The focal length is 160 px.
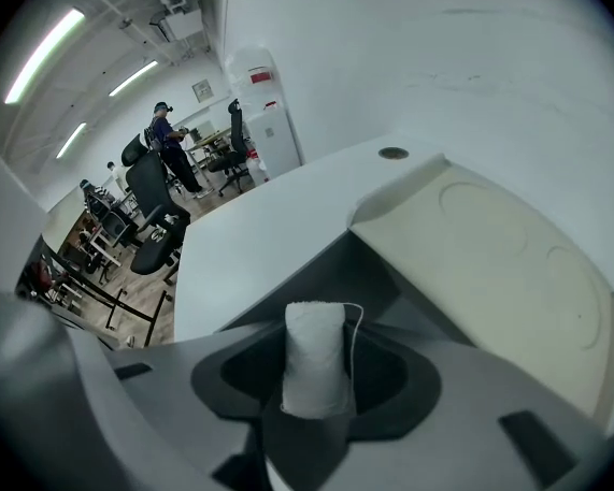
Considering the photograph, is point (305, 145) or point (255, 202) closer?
point (255, 202)

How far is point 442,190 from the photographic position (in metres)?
0.104

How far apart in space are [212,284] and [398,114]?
1.791 ft

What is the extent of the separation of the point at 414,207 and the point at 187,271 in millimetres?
311

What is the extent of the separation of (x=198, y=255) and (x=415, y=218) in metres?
0.303

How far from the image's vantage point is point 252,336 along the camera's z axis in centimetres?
7.3

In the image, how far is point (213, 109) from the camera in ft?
10.364

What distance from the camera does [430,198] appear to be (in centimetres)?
10.3

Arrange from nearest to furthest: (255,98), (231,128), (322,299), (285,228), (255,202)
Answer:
(322,299) < (285,228) < (255,202) < (255,98) < (231,128)

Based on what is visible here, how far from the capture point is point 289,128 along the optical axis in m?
1.014

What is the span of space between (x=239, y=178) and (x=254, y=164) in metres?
0.764

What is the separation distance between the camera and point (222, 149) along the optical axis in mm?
1940

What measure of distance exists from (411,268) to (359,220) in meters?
0.046

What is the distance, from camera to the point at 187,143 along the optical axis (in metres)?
2.252

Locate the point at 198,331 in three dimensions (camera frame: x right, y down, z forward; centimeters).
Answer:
(-13.1, 10.3, 16.3)

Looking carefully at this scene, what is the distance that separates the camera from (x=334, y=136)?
642 millimetres

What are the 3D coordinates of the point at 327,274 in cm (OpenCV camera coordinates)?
(1.6, 2.3, 12.5)

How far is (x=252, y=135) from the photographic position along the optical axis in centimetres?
98.7

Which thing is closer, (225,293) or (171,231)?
(225,293)

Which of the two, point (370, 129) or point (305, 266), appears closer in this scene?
point (305, 266)

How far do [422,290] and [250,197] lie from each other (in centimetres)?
33.0

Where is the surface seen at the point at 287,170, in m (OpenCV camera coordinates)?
(-0.159, -0.603, 1.228)

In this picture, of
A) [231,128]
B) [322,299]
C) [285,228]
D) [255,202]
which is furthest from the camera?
[231,128]
